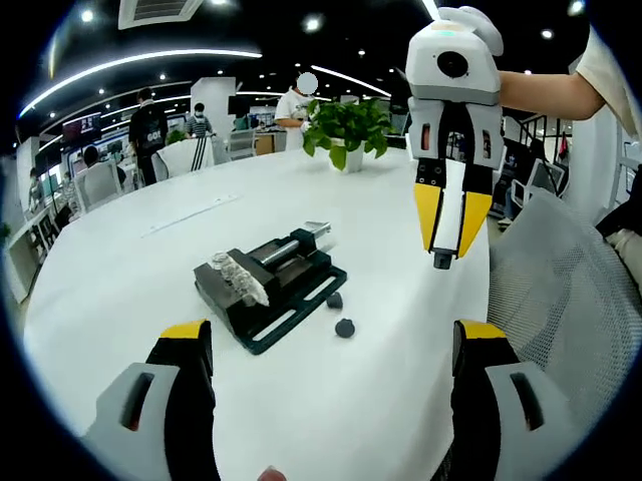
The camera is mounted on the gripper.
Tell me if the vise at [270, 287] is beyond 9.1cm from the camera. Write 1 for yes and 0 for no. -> 1
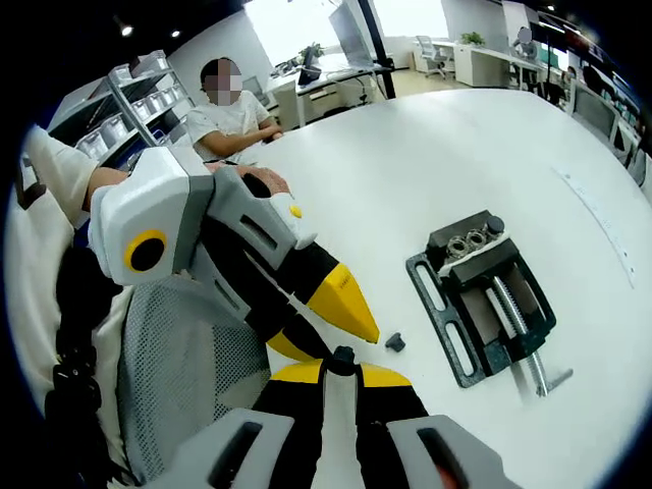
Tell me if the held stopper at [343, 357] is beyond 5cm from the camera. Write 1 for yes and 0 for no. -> 1
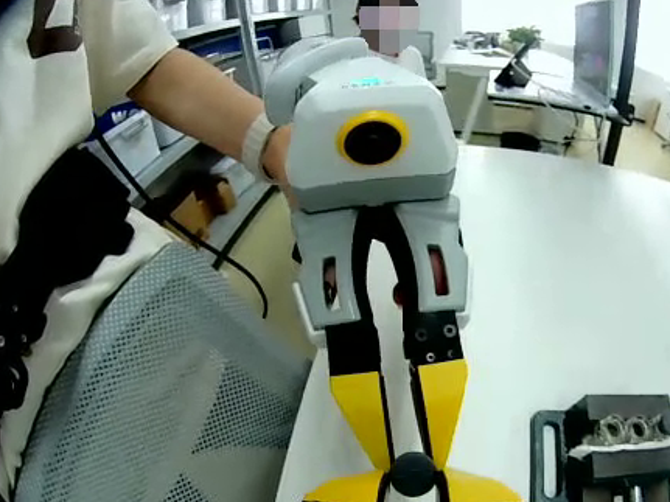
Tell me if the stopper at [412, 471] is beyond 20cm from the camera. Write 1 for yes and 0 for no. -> 0
